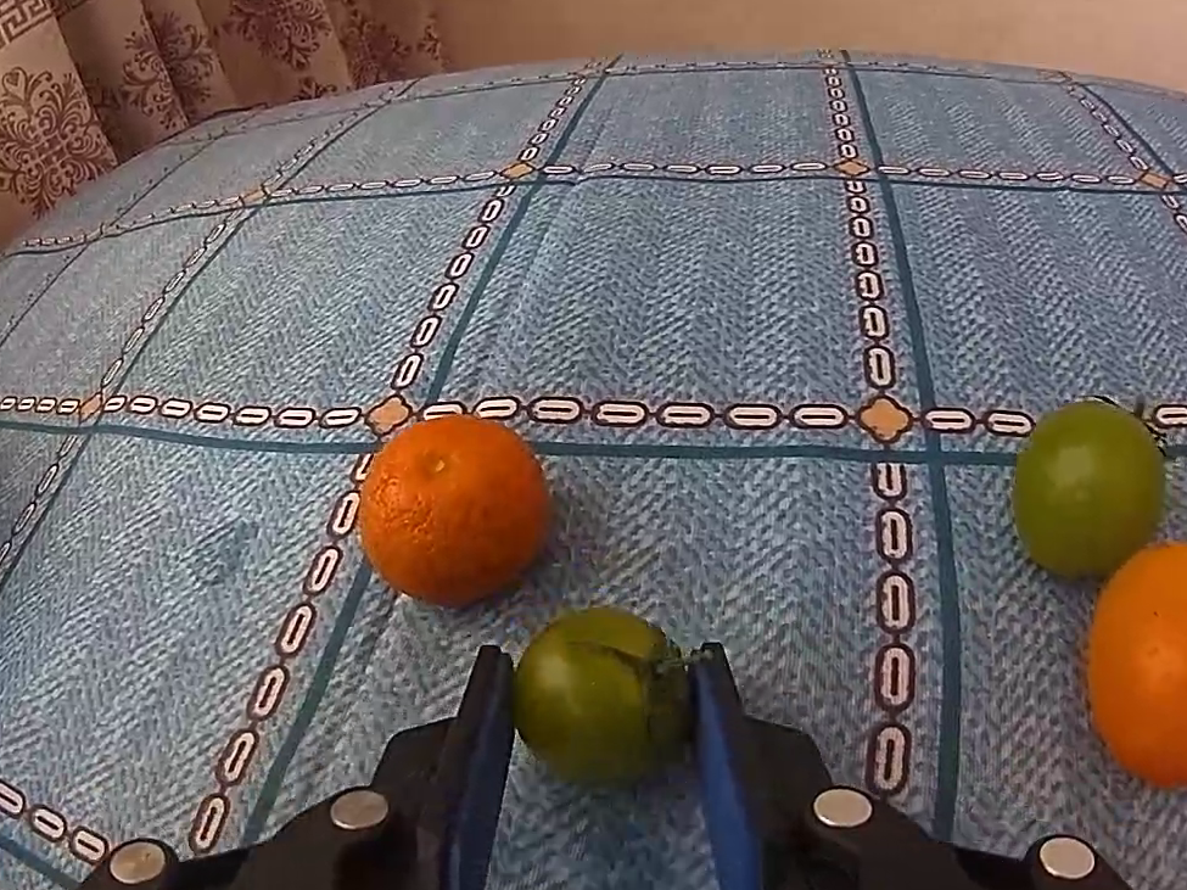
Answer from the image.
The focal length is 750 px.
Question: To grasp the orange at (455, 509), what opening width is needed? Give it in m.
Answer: about 0.039 meters

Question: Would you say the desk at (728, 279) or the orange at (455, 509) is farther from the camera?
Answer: the desk

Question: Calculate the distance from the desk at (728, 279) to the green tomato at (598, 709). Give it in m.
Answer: about 0.139 meters

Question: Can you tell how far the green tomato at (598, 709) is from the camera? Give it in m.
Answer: about 0.108 meters

